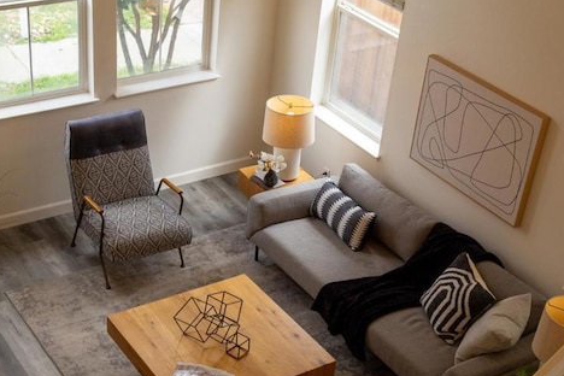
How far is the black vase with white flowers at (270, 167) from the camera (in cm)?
748.8
